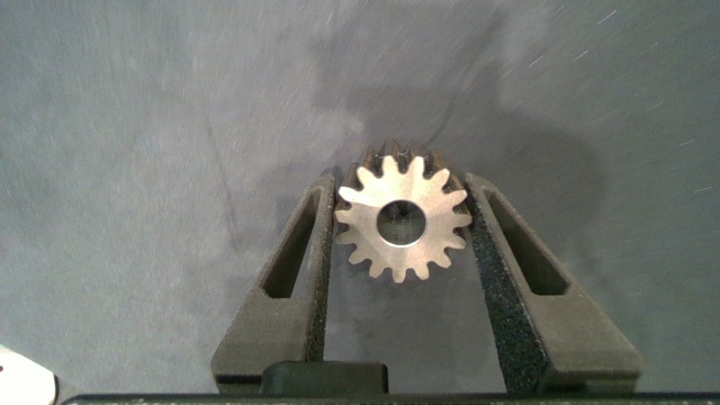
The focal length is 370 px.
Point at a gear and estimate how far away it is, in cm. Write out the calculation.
Location: (401, 218)
Edge pixels: (338, 204), (461, 227)
Apparent span = √((461 - 338)² + (227 - 204)²) = 125 px
True span ≈ 3.8 cm
Distance = focal length · true span / apparent span = 370 · 3.8 / 125 = 11.2 cm
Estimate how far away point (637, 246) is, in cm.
12.9
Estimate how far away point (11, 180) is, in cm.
15.3
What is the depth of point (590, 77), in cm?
11.2
